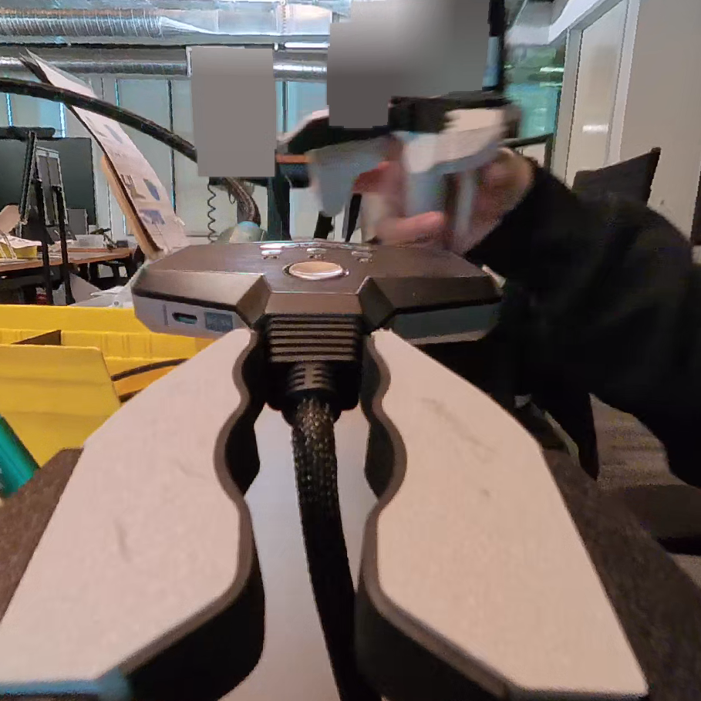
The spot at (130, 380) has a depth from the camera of 62.8 centimeters.
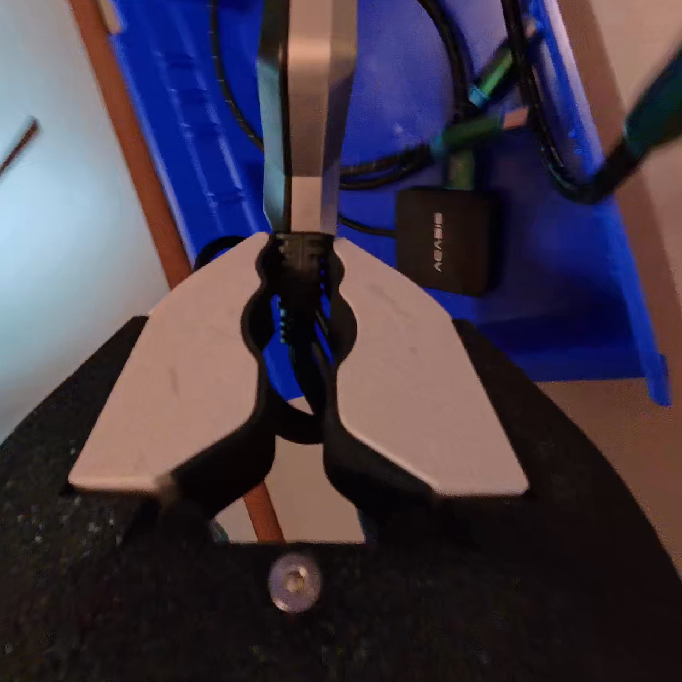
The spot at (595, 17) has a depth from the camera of 19.6 centimeters.
